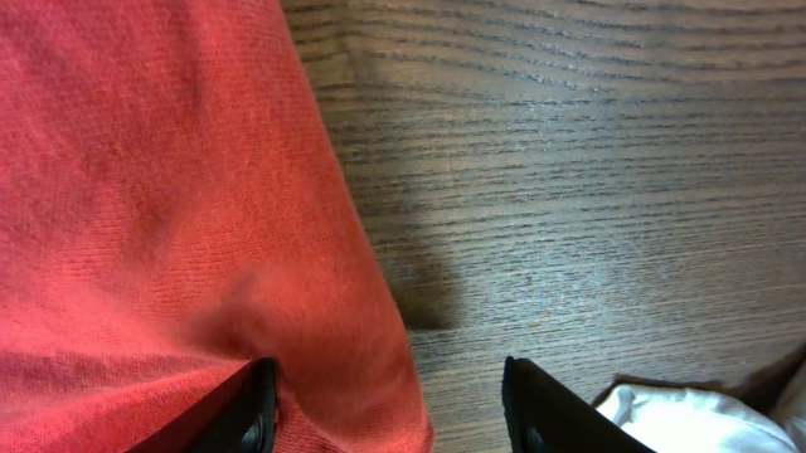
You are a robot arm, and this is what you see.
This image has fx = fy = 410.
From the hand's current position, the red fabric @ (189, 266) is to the left.
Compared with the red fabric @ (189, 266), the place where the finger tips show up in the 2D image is lower.
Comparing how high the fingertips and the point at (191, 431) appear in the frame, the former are higher.
